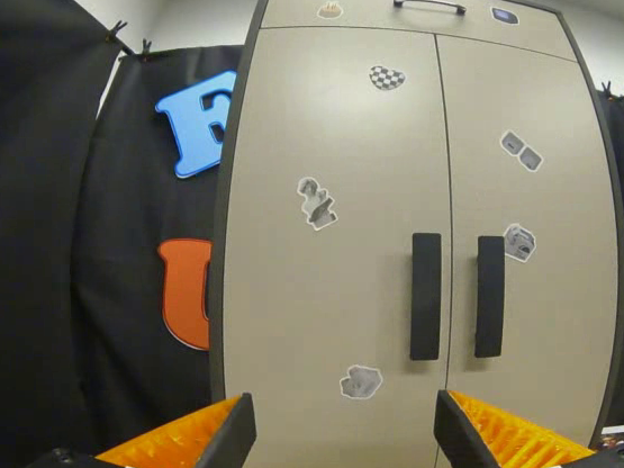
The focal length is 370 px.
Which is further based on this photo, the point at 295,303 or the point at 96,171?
the point at 96,171

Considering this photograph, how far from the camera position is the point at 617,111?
87.4 centimetres

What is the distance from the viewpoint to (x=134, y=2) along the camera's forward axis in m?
1.18

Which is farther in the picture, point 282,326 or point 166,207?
point 166,207

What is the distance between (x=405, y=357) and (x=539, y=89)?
1.407ft

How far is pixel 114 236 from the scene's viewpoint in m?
0.81

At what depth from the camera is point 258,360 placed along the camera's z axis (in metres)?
0.35

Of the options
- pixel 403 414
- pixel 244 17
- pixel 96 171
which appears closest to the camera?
pixel 403 414

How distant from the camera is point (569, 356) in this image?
0.33 metres

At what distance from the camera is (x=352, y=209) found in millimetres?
371

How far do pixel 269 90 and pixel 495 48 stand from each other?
321 mm

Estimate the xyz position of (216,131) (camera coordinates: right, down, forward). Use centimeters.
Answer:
(-25.4, -30.3, 88.3)

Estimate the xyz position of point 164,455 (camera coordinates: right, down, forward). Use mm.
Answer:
(-49, 77, 86)

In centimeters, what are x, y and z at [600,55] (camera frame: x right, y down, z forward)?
(147.5, -110.7, 120.7)

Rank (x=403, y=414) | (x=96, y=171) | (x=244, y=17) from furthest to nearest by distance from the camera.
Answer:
1. (x=244, y=17)
2. (x=96, y=171)
3. (x=403, y=414)

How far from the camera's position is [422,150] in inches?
14.84

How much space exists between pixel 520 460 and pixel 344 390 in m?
0.29

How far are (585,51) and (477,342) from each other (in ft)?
6.36

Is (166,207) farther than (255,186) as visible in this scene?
Yes

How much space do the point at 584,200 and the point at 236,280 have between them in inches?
17.21

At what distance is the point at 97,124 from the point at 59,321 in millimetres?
583

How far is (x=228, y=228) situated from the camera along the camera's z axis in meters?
0.37

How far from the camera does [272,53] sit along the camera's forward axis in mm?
409
